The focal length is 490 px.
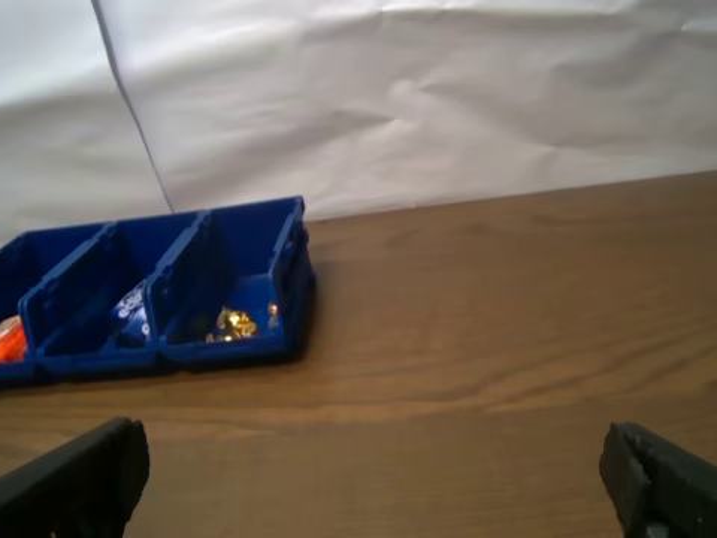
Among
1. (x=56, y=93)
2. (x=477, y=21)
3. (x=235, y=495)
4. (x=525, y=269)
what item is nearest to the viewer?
(x=235, y=495)

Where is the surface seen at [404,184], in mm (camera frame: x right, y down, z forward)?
(57, -104, 602)

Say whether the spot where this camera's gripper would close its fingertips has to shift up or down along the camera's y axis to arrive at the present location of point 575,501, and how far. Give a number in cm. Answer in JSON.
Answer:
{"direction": "down", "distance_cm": 9.2}

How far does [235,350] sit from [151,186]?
33.2 centimetres

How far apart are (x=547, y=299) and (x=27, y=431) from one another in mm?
421

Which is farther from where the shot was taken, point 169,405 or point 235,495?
point 169,405

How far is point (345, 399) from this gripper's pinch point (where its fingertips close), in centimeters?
25.6

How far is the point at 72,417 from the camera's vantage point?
1.241 ft

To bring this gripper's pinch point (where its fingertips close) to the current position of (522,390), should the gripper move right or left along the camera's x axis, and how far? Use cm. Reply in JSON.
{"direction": "right", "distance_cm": 10.6}

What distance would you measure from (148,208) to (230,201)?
0.107 metres

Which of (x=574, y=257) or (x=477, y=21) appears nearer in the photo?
(x=574, y=257)

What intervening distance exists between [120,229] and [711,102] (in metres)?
0.657

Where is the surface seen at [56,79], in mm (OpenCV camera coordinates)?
(-335, -210, 555)

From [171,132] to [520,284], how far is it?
42.7 cm

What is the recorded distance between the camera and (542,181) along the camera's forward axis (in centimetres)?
59.3

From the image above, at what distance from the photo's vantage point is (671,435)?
276 millimetres

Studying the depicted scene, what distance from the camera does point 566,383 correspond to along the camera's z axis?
1.067 ft

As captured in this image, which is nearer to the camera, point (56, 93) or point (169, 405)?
point (169, 405)

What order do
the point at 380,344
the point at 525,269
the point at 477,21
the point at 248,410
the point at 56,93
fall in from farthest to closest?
the point at 56,93 > the point at 477,21 > the point at 525,269 > the point at 380,344 > the point at 248,410

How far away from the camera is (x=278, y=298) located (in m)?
0.366

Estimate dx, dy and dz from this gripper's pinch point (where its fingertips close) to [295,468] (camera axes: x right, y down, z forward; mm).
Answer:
(-44, 92, 204)

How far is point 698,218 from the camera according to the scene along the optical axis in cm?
48.5

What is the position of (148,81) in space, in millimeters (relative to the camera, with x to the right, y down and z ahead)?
(-231, -207, 549)

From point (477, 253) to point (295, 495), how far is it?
11.89 inches

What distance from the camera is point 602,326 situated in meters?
0.369

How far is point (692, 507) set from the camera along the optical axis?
0.065 meters

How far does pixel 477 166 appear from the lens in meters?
0.586
